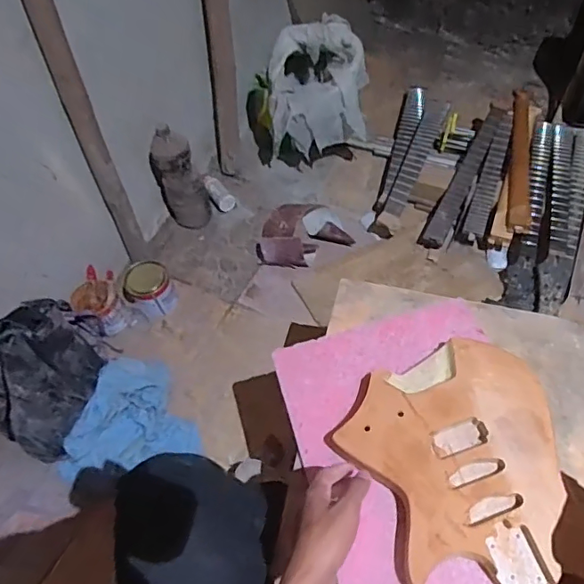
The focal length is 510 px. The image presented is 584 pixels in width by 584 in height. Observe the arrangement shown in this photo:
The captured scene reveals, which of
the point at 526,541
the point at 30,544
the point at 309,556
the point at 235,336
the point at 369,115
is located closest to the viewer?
the point at 309,556

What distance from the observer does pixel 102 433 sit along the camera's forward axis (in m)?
1.13

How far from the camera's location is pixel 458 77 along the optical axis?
1832 mm

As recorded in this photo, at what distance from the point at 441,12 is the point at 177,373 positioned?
5.172 ft

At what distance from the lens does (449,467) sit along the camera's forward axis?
63.9 centimetres

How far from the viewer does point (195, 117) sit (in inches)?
59.73

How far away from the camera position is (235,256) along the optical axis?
146.9 cm

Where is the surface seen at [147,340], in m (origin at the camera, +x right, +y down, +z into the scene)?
(-0.364, 0.132, 1.350)

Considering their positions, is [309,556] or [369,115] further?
[369,115]

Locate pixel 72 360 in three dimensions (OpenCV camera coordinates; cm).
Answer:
(-47.6, 15.7, 117.0)

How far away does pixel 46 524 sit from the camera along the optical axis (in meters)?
1.11

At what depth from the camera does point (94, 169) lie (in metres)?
1.27

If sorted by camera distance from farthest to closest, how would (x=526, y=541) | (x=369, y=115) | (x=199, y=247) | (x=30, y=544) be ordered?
(x=369, y=115) → (x=199, y=247) → (x=30, y=544) → (x=526, y=541)

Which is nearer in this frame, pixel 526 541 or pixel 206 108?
pixel 526 541

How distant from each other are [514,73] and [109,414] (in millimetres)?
1738

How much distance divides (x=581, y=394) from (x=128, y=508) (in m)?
0.64

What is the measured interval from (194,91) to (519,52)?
1.16 m

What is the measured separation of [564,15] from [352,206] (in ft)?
3.11

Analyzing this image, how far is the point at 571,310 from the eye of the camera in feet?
3.85

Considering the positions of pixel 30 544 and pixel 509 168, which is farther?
pixel 509 168

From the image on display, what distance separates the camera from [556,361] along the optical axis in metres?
0.75

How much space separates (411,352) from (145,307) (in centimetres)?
77.3

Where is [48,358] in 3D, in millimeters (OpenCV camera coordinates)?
(-503, 146, 1119)
